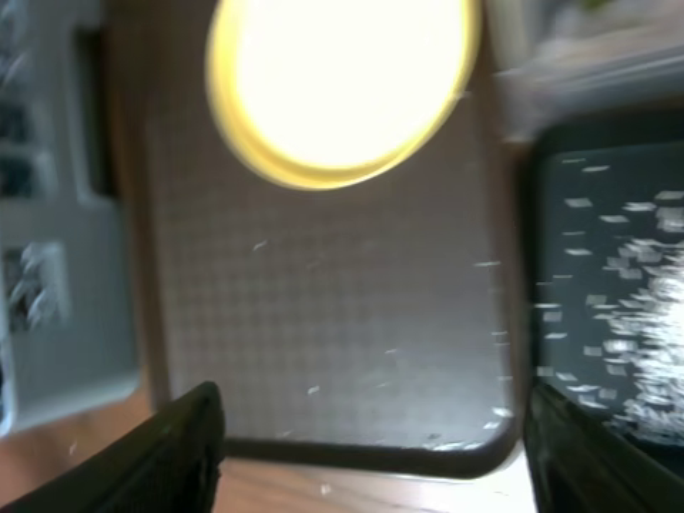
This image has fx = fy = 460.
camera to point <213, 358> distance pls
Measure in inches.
14.8

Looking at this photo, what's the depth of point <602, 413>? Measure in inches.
10.1

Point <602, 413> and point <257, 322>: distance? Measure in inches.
9.4

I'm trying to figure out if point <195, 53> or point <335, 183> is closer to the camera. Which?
point <335, 183>

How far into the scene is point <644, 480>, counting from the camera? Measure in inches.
2.3

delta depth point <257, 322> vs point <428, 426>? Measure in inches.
2.1

